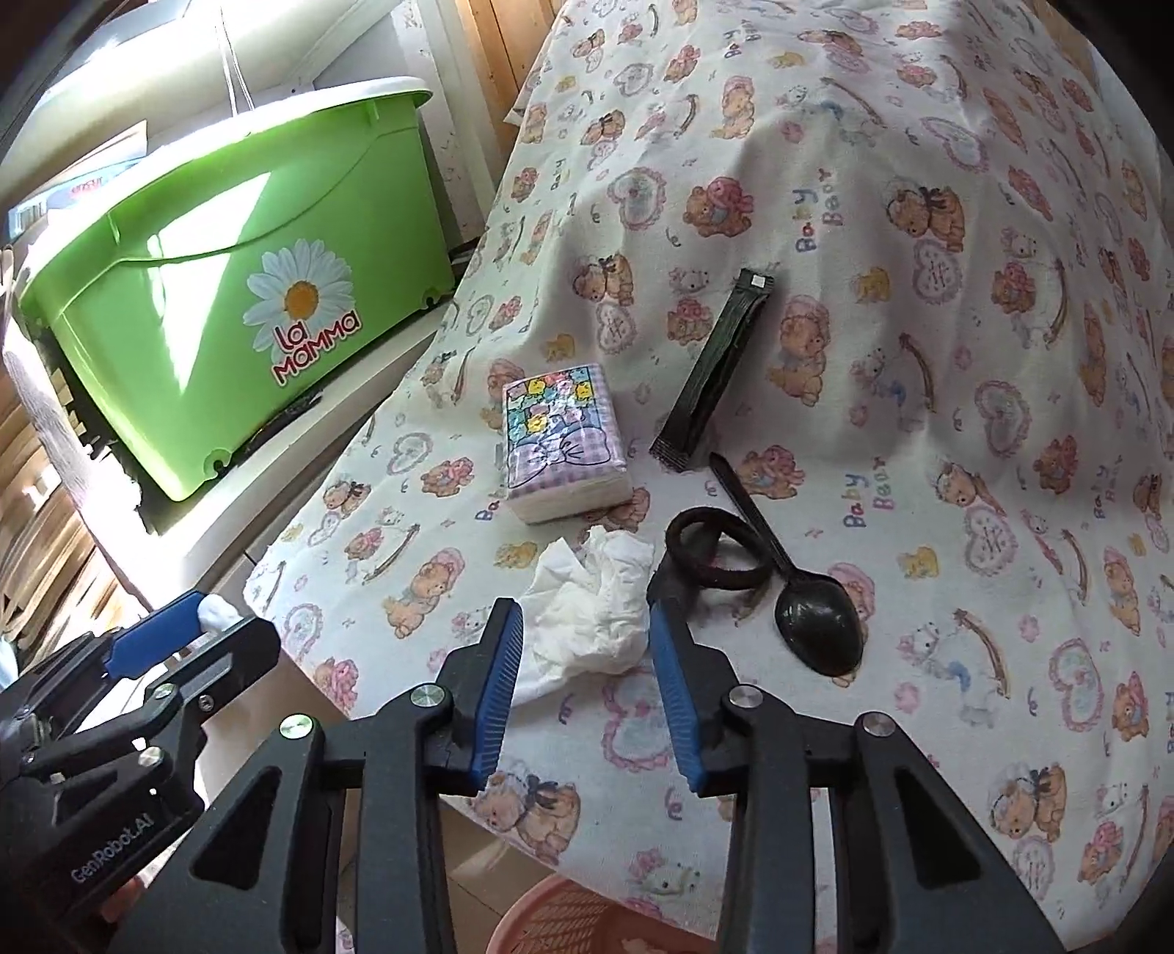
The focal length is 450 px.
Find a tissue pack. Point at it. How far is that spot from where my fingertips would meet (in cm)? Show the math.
Where the fingertips would meet: at (590, 618), depth ≈ 12.9 cm
Tissue pack: at (564, 445), depth ≈ 19.1 cm
Ahead = object depth − fingertip depth = 19.1 − 12.9 = 6.2 cm
Right of the fingertips ≈ -1.0 cm
Down from the fingertips ≈ -5.7 cm
Total distance = √(ahead² + right² + down²) = √(6.2² + (-1.0)² + (-5.7)²) = 8.5 cm
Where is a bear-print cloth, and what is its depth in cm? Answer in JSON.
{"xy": [943, 412], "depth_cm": 15.9}
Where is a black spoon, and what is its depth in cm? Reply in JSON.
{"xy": [817, 621], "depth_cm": 13.4}
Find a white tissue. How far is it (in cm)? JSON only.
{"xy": [585, 610], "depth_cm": 14.6}
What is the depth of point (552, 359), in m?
0.243
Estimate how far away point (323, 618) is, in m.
0.188
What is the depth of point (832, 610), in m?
0.133
